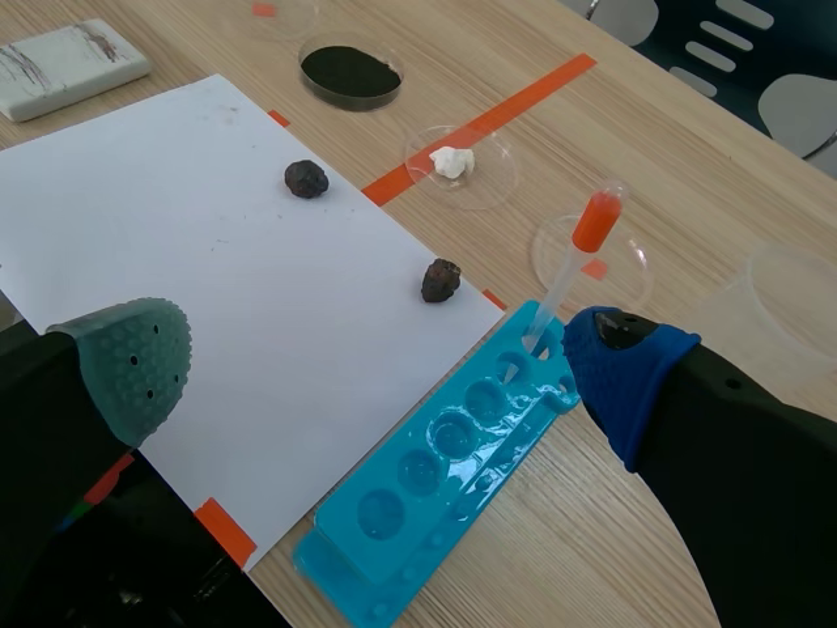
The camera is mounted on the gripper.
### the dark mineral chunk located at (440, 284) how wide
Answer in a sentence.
I'd put it at 2.3 cm.

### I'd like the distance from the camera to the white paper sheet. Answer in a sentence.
The camera is 32.9 cm from the white paper sheet.

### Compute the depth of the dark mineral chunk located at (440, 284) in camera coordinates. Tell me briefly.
Depth: 32.2 cm.

